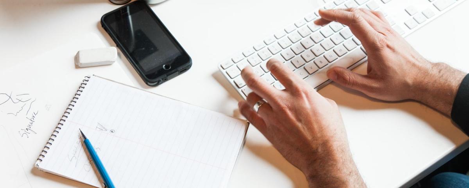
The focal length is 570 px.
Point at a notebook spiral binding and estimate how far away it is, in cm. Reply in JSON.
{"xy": [63, 120], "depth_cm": 76.9}
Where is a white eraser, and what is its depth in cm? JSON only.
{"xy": [96, 56], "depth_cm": 81.8}
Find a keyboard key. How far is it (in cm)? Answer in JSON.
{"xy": [339, 63], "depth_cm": 83.7}
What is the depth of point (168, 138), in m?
0.762
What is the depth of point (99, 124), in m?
0.769
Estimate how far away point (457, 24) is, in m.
0.893
